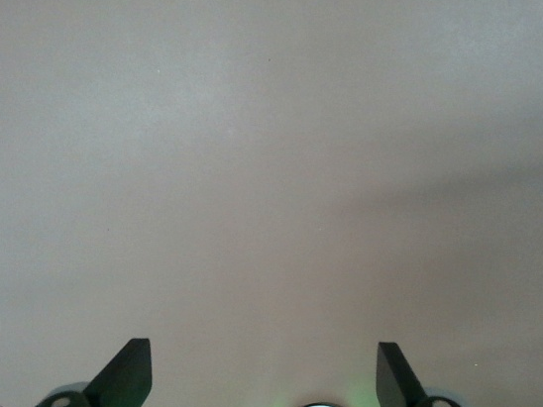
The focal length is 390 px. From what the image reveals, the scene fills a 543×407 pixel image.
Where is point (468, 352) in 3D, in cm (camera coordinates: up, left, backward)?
(-26.5, -35.0, -65.5)

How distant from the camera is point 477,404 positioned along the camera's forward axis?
2.223 feet

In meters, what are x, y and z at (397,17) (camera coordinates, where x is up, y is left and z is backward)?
(0.265, -0.180, -0.547)

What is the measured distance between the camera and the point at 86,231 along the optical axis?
65.3 cm

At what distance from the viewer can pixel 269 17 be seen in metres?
0.559

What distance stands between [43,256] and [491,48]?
2.583 feet

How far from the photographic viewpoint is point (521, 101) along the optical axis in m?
0.559

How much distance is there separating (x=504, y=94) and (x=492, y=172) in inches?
4.60

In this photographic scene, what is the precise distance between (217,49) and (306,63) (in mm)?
132

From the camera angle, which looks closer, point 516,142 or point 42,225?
point 516,142

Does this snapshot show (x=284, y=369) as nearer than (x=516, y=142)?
No

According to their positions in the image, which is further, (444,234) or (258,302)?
(258,302)

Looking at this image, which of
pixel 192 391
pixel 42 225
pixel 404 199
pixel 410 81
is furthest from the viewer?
pixel 192 391

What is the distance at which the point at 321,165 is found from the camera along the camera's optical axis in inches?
23.67

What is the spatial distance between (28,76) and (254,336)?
0.551 m

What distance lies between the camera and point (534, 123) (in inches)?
22.20

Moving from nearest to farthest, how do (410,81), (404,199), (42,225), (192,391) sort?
(410,81) → (404,199) → (42,225) → (192,391)

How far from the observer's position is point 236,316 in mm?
670

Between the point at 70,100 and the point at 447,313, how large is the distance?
2.312 ft

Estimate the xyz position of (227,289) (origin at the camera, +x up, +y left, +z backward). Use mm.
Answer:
(-149, 76, -660)

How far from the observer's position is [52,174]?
2.083ft

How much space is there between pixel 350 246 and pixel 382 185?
4.40 inches

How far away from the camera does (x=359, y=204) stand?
611 mm
